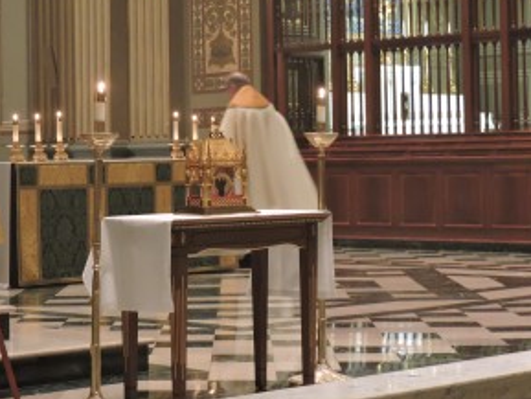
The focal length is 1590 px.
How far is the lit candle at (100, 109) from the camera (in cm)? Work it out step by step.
Opposite edges: (100, 80), (100, 132)
Physical size ≈ 19.2 cm
Size in pixels = 132 - 80 = 52 px
Depth = focal length × physical size / size in pixels = 1590 × 19.2 / 52 = 587.1 cm
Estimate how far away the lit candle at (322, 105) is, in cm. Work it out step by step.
Opposite edges: (322, 85), (321, 131)
Physical size ≈ 18.9 cm
Size in pixels = √((322 - 321)² + (131 - 85)²) = 46 px
Depth = focal length × physical size / size in pixels = 1590 × 18.9 / 46 = 653.3 cm
